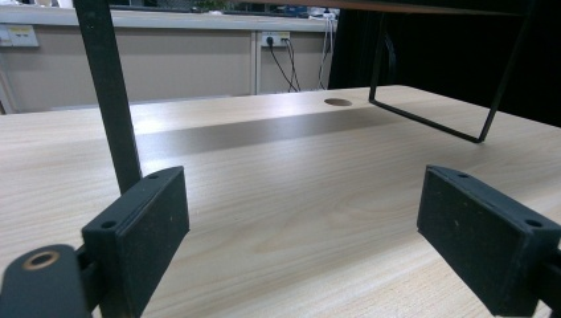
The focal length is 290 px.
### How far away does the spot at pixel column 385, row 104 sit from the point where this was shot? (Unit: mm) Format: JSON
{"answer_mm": 593}

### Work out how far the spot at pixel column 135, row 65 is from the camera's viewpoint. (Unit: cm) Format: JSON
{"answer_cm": 129.0}

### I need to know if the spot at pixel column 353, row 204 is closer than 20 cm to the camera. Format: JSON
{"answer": false}

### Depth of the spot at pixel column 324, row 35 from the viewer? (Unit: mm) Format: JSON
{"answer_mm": 1626}

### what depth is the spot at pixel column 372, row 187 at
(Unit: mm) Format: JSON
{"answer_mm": 302}

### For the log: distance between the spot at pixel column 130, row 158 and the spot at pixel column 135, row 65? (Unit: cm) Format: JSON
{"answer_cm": 129.1}

